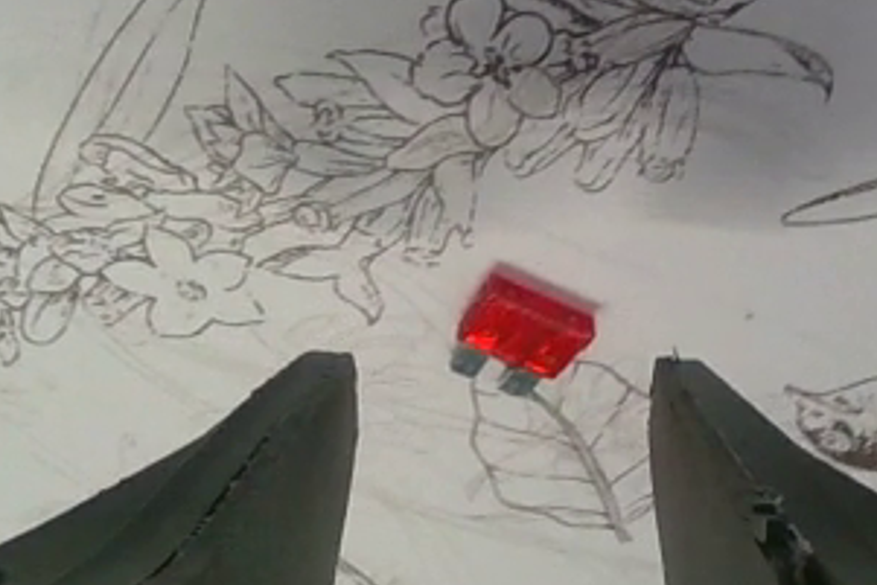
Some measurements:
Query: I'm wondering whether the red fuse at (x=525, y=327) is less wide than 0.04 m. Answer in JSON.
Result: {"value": true}
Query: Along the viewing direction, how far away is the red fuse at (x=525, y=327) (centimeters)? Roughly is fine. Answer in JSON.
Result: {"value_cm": 17}
